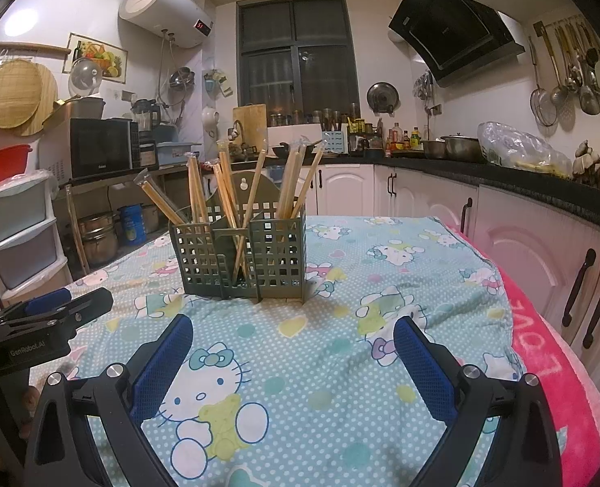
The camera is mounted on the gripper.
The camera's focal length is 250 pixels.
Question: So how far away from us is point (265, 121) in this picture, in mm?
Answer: 2071

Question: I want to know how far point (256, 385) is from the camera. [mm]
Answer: 184

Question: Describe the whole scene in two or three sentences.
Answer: A table covered with a light blue cartoon-patterned cloth stands in a kitchen, with a dark green basket of wooden sticks on it. Behind it are white cabinets with a dark countertop crowded with bottles and pots, and a black range hood and hanging utensils are on the right. Black gripper fingers with blue pads reach in from the bottom of the view.

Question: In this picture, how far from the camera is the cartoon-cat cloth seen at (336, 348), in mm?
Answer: 223

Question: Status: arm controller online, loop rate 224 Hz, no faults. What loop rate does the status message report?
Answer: 224 Hz

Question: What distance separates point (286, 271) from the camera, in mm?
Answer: 309

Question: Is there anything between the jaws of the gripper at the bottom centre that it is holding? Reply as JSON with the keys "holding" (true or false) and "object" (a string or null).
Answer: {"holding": false, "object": null}

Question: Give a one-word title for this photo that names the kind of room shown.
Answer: Kitchen

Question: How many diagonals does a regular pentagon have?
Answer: A regular pentagon has five diagonals.

